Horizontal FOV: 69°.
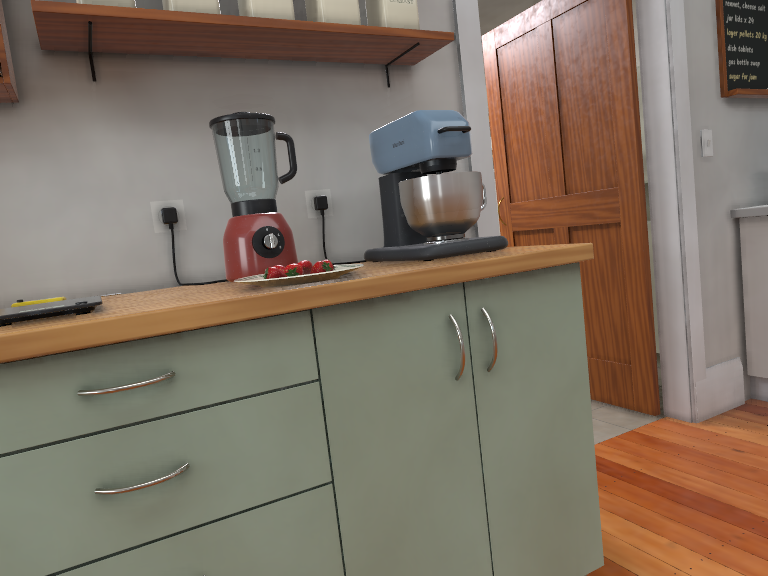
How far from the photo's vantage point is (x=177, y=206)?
4.671ft

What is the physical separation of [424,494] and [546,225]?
2164 mm

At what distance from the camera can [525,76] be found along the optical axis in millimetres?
2957

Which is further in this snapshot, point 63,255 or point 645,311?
point 645,311

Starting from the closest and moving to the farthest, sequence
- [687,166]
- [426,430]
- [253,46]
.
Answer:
[426,430]
[253,46]
[687,166]

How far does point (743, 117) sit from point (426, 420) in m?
2.375

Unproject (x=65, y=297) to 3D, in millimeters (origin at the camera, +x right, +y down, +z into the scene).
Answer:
(-750, 22, 1314)

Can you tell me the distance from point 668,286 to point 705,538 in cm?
115.1

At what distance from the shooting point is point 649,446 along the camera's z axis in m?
2.254

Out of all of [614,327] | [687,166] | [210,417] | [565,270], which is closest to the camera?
[210,417]

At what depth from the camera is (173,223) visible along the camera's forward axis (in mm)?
1413

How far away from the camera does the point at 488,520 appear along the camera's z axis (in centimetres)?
116.3

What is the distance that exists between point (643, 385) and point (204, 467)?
225.1 cm

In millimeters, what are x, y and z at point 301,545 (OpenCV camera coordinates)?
(-144, 448, 971)

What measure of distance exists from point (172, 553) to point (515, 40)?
2923 mm

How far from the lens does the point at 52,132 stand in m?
1.291

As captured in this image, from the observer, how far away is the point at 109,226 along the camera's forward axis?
135.3 centimetres

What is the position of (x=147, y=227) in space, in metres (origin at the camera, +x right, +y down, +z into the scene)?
(-0.590, -0.151, 1.392)

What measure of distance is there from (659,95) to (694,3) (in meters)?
0.422

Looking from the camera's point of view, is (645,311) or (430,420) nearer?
(430,420)

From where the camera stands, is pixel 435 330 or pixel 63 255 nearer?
pixel 435 330

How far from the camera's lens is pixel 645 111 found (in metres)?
2.413

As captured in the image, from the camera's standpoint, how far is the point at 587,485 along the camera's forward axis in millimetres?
1296
